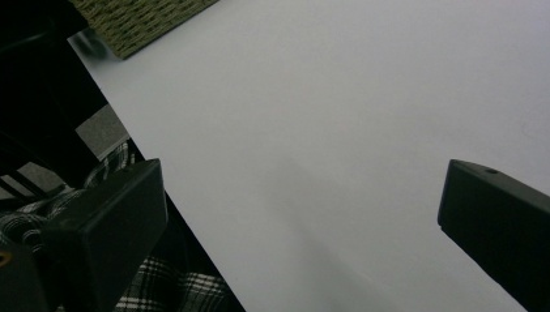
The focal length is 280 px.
**Question:** I need to know: is the basket at pixel (x=137, y=20) over 200 mm from the camera? Answer in JSON.
**Answer:** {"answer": true}

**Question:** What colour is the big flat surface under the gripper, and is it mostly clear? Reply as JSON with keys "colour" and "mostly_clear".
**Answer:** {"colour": "white", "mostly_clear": true}

**Question:** Along the viewing direction, how far away is the point at (x=208, y=259), in mm? Answer in JSON.
**Answer:** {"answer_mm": 206}

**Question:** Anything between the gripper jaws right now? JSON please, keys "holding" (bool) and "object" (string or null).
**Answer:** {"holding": false, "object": null}

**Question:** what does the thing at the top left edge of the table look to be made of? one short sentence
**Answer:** It looks like a woven, straw-like fibre.

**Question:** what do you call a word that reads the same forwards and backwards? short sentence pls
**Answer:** It's called a palindrome.

